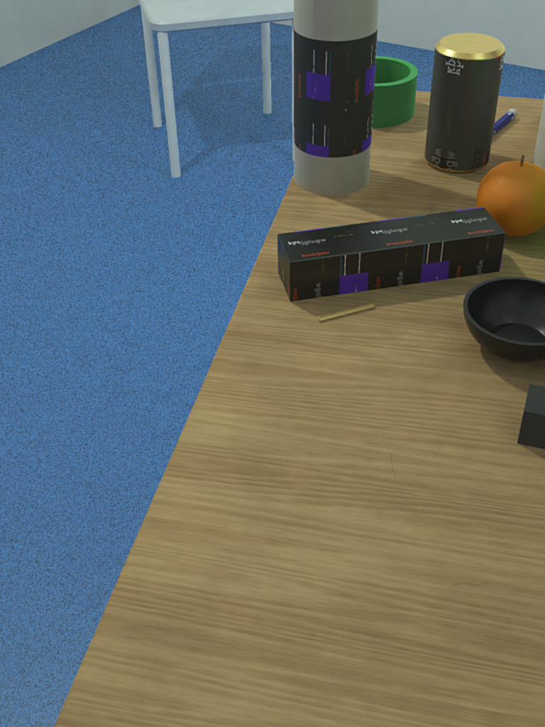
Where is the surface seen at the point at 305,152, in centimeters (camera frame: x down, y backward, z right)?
(-20.3, -84.6, 3.2)

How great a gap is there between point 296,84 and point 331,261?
21.1cm

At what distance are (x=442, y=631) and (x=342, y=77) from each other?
1.673ft

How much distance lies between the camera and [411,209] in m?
0.838

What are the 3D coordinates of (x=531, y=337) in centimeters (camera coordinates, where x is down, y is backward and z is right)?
(-2.0, -67.1, 19.8)

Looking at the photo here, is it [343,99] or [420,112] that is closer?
[343,99]

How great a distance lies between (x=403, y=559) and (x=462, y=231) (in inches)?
12.56

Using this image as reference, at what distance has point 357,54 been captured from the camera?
779 mm

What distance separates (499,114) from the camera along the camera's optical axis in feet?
3.296

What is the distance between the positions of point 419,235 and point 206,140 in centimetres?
224.5

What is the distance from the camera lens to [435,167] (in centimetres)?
90.0

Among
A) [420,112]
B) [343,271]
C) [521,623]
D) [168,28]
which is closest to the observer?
[521,623]

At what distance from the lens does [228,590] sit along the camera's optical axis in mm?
499

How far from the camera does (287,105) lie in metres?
3.065

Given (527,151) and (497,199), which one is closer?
(497,199)

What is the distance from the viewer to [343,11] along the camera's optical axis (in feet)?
2.467

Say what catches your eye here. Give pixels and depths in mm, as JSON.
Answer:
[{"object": "bowl", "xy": [508, 317], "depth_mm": 687}, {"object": "can", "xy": [463, 101], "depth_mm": 842}]

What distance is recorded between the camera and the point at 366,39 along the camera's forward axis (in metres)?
0.777
